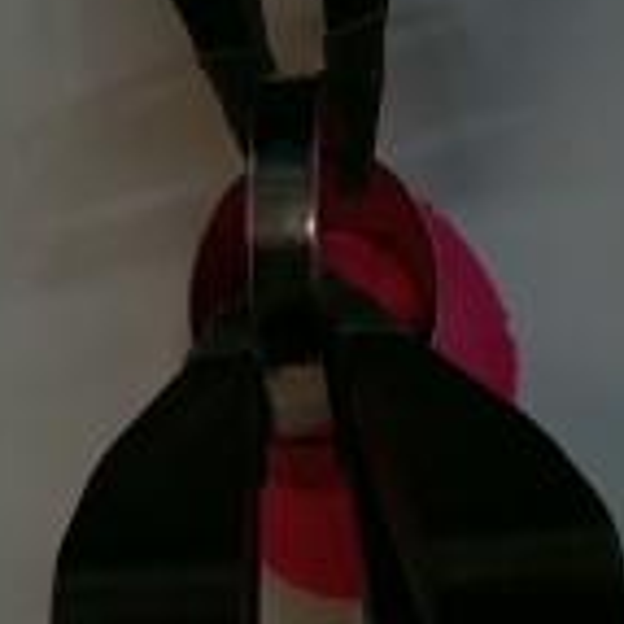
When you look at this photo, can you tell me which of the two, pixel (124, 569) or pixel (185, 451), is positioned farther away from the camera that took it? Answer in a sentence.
Between pixel (124, 569) and pixel (185, 451), the more distant from the lens is pixel (185, 451).
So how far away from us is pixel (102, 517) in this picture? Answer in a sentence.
Looking through the camera, pixel (102, 517) is about 7.8 centimetres away.
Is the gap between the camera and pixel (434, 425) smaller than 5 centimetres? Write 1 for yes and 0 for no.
0
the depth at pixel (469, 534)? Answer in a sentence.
The estimated depth of pixel (469, 534) from the camera is 7.6 centimetres.
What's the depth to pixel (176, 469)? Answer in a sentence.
By my estimate, pixel (176, 469) is 8.8 centimetres from the camera.
